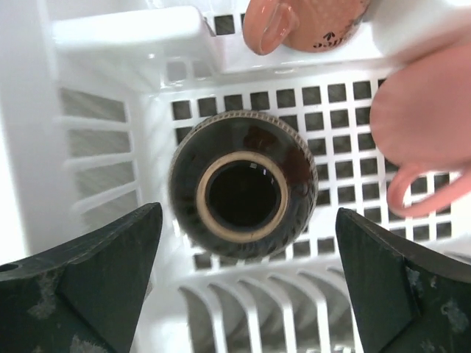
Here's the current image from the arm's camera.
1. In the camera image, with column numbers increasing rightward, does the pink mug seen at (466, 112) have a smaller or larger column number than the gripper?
larger
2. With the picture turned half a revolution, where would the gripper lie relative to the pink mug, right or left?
right
